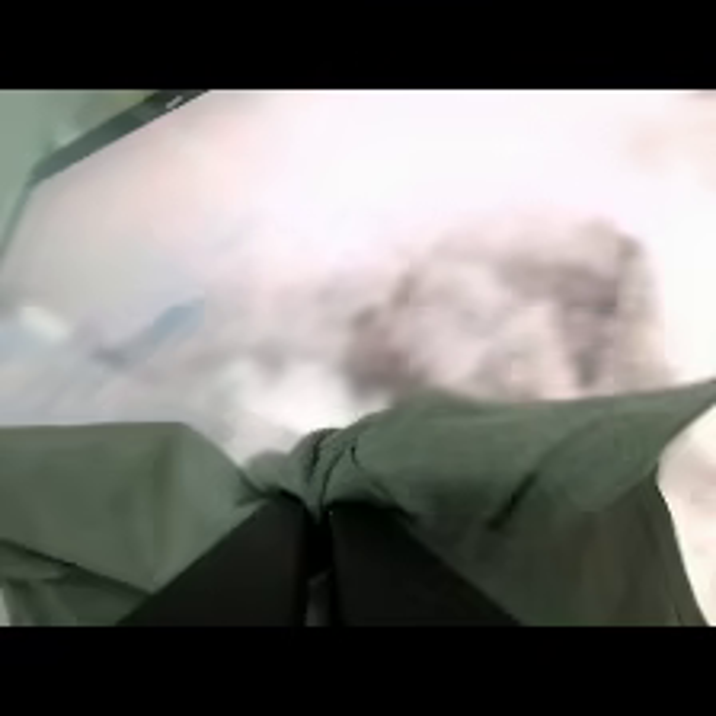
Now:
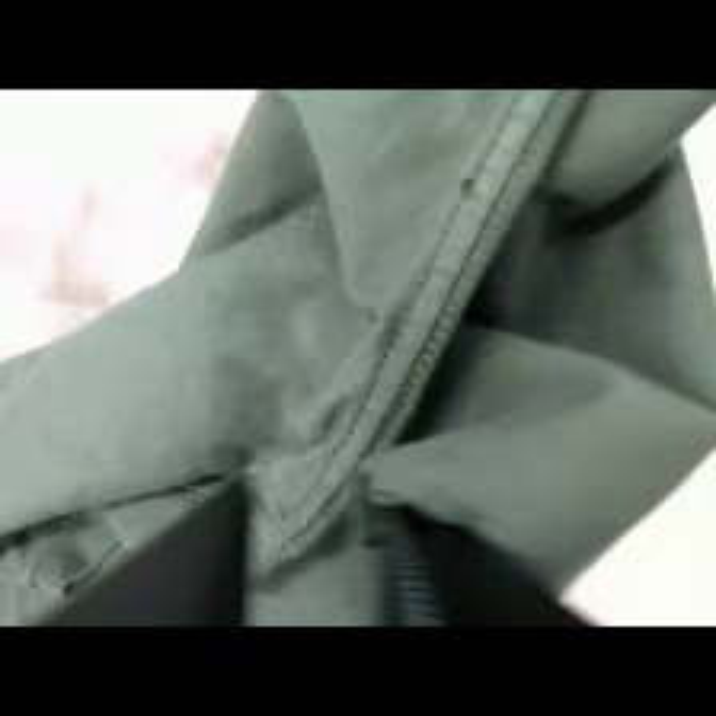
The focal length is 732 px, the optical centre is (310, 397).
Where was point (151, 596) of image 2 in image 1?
on the gripper
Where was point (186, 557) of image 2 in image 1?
on the gripper
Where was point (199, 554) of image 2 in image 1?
on the gripper
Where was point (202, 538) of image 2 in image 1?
on the gripper
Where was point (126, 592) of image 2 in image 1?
on the gripper
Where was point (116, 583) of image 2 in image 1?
on the gripper
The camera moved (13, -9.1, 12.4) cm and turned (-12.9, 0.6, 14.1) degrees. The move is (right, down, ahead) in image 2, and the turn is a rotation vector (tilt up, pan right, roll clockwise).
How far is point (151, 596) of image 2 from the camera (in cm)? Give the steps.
Same point in image 1: it moves with the camera, so can't triangulate
Depth by eye ≈ 12.9 cm
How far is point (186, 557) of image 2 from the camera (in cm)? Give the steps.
Same point in image 1: it moves with the camera, so can't triangulate
Depth by eye ≈ 14.3 cm
